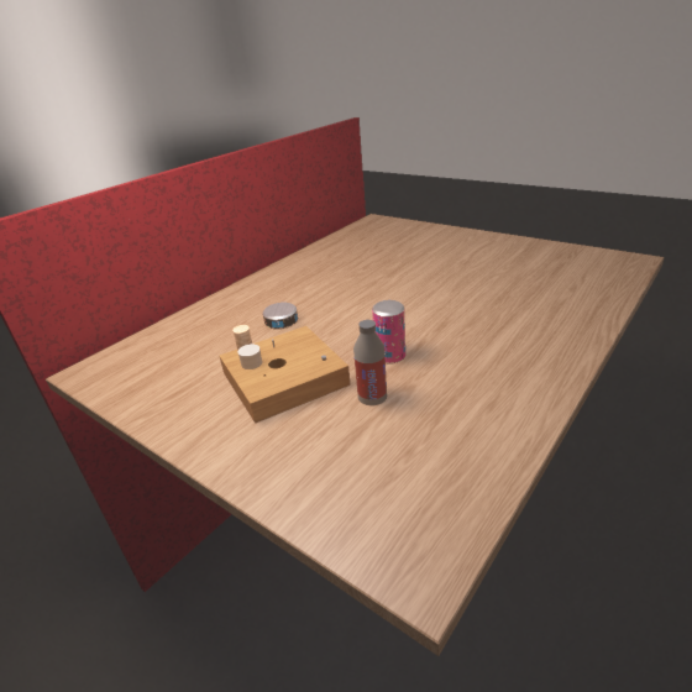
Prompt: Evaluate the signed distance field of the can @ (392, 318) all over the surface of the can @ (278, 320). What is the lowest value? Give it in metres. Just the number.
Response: 0.248

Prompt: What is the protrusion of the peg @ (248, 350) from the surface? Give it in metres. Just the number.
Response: 0.033

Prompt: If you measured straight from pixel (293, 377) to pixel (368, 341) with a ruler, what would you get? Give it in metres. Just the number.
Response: 0.177

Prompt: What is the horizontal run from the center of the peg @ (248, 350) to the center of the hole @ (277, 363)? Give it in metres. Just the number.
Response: 0.053

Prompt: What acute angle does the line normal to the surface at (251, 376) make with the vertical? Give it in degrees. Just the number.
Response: 0

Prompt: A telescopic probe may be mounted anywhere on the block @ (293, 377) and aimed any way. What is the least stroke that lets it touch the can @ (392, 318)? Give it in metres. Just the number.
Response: 0.089

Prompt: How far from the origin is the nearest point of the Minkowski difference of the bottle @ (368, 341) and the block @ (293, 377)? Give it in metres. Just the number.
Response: 0.031

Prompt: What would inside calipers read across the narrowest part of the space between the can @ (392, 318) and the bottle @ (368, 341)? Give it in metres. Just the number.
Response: 0.082

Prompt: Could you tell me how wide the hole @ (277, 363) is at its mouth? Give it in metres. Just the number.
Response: 0.037

